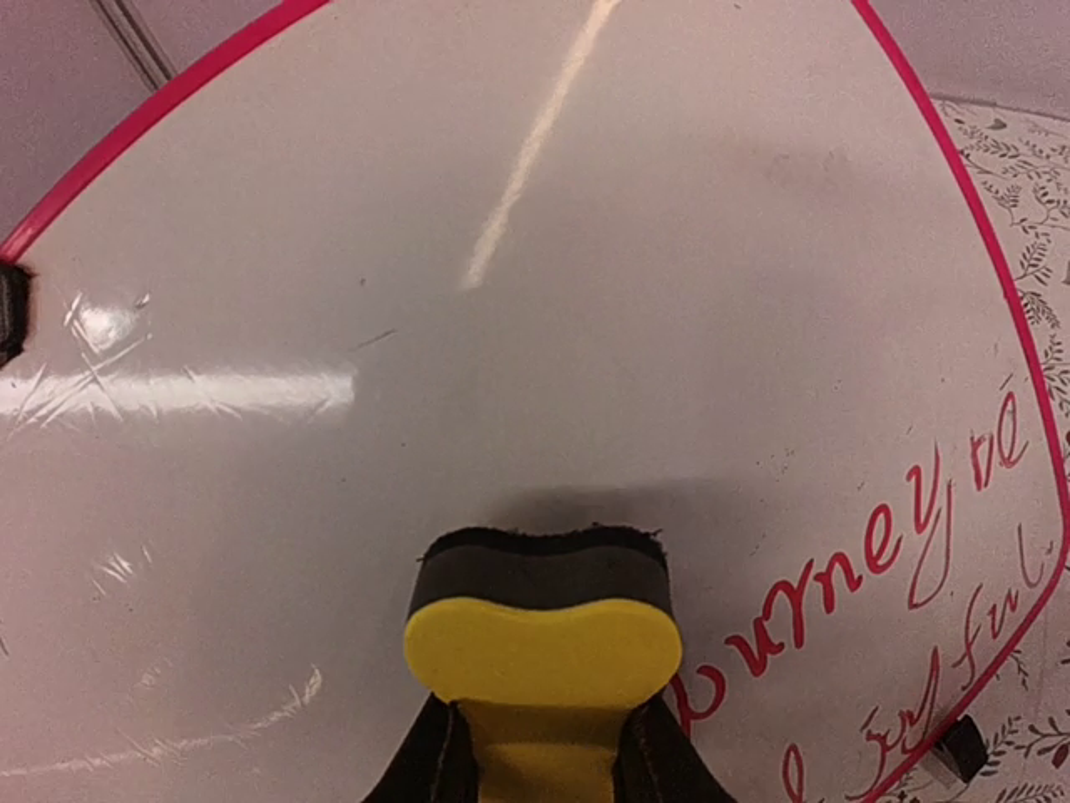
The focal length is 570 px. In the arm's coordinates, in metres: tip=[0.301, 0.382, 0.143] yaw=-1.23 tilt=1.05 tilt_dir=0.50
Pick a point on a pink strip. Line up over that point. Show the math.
Pink strip: at (251, 32)
Spot straight below the gripper: (545, 691)
Error right in the image ≈ -0.033 m
Error up in the image ≈ 0.101 m
Image right, in the arm's axes = (cos(yaw), sin(yaw)) = (cos(-1.23), sin(-1.23)) = (0.334, -0.942)
Image up, in the arm's axes = (-sin(yaw), cos(yaw)) = (0.942, 0.334)
Move = error right · image right + error up · image up = -0.033 · (0.334, -0.942) + 0.101 · (0.942, 0.334) = (0.084, 0.065) m
New position = tip + move = (0.301, 0.382) + (0.084, 0.065) = (0.385, 0.447) m
Distance to move = √(0.084² + 0.065²) = 0.106 m
Lined up to begin with (within 0.02 m)? 0.106 ≥ 0.02, so no
